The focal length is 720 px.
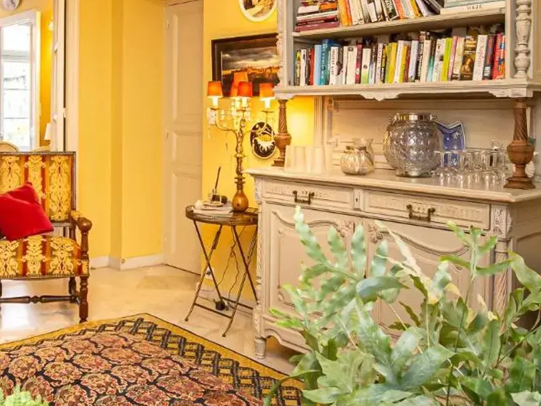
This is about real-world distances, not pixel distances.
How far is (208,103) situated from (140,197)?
5.03ft

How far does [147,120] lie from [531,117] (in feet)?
10.8

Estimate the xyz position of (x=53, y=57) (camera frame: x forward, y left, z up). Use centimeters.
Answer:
(570, 180, 120)

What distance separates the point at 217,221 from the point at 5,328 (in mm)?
1406

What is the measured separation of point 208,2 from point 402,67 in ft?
6.17

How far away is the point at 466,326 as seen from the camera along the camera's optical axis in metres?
0.85

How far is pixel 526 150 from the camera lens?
3115mm

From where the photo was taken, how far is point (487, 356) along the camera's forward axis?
808mm

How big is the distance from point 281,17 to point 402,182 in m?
1.22

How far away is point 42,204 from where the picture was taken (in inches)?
182

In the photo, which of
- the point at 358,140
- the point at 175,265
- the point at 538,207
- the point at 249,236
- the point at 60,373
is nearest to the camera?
the point at 60,373

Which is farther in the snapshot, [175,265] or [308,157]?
[175,265]

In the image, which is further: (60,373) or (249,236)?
(249,236)

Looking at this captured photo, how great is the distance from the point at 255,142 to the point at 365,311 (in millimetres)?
3912

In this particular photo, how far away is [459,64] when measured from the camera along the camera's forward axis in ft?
10.8

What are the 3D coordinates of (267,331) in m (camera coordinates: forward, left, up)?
(3.84, 0.03, -0.68)

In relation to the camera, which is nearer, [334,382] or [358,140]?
[334,382]

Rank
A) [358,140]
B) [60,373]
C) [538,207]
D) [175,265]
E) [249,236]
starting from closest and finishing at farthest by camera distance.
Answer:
[60,373], [538,207], [358,140], [249,236], [175,265]

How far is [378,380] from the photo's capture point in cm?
79

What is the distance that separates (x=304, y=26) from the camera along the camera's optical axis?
152 inches

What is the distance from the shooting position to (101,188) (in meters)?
5.80

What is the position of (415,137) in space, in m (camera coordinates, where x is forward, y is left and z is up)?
(3.50, -0.66, 0.31)

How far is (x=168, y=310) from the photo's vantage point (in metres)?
4.62
